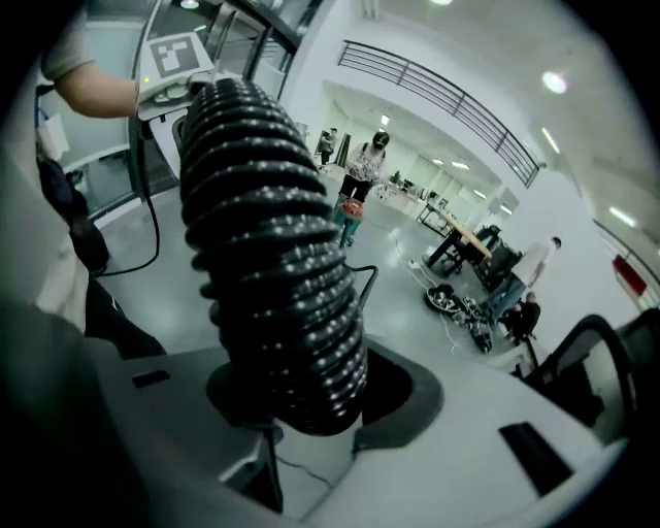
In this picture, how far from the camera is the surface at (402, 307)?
1396 mm
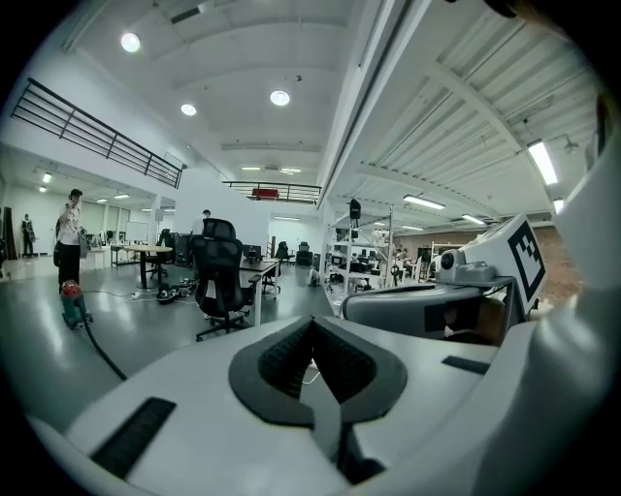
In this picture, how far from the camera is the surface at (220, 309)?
1077 mm
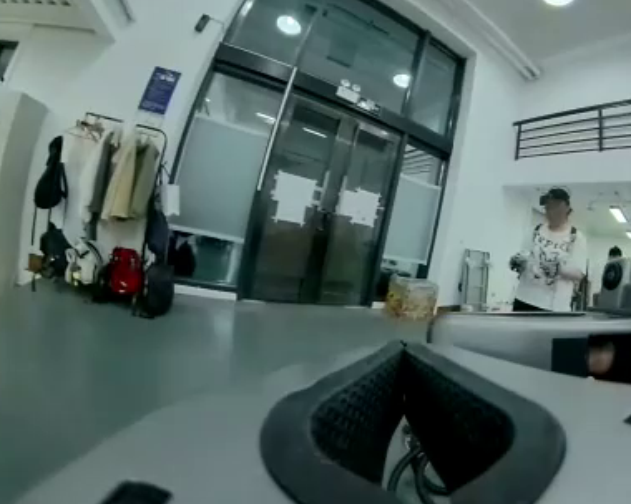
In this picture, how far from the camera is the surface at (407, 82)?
3178 mm
